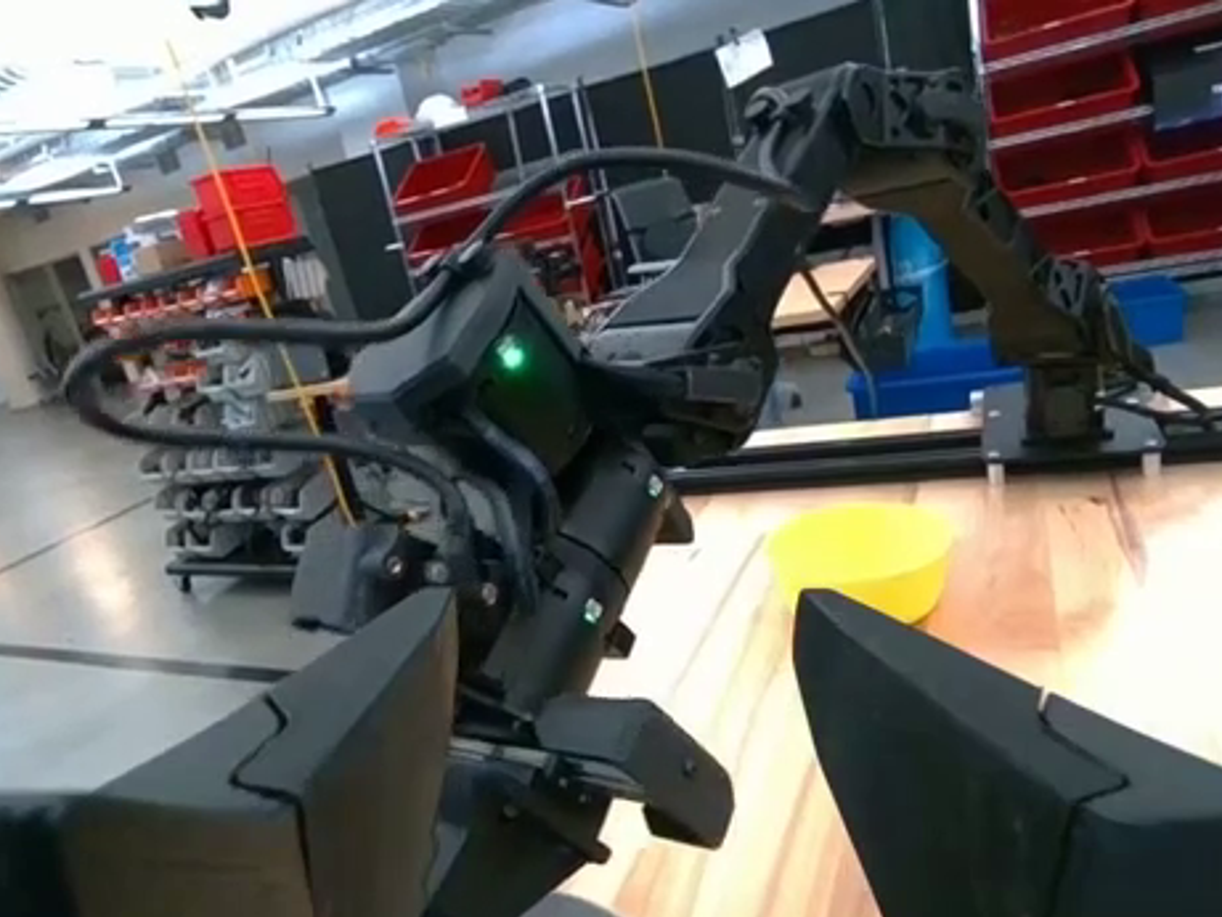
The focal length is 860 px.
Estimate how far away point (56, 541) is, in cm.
465.5
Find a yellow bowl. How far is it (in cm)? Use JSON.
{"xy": [868, 552], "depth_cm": 59.2}
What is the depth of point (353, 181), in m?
5.607
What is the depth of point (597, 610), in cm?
28.5
